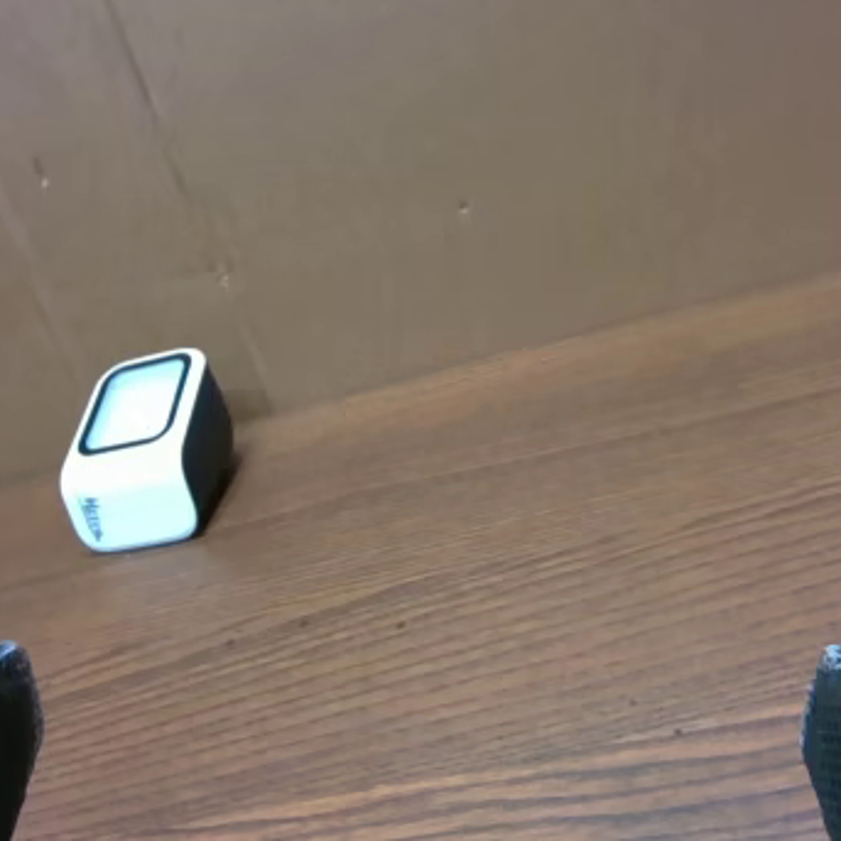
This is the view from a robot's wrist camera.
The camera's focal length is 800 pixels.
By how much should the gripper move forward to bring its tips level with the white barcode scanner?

36.3 cm.

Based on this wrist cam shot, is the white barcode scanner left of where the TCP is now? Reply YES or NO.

YES.

